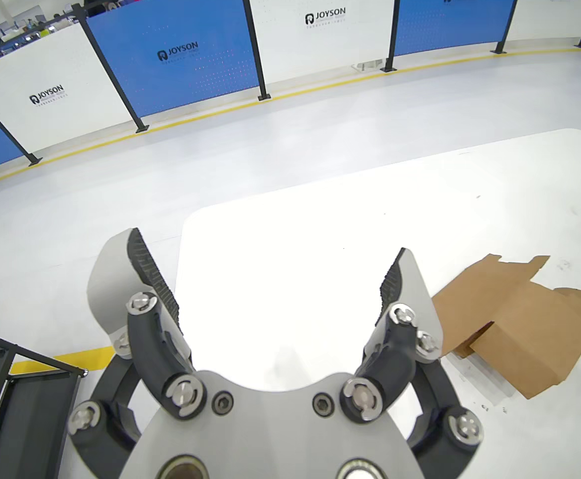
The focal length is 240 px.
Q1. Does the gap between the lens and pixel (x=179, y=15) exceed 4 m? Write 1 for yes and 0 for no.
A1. 0

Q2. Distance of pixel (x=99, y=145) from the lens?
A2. Somewhere near 2.41 m.

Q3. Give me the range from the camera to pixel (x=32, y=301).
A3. Pixel (x=32, y=301) sits about 1.16 m away.

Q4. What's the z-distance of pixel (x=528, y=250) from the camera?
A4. The depth is 0.37 m.

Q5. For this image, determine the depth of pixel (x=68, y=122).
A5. 2.21 m, roughly.

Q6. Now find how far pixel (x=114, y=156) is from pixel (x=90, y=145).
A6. About 0.66 m, straight-line.

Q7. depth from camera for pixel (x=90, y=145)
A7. Pixel (x=90, y=145) sits about 2.44 m away.

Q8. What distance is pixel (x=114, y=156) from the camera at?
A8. Its depth is about 2.15 m.

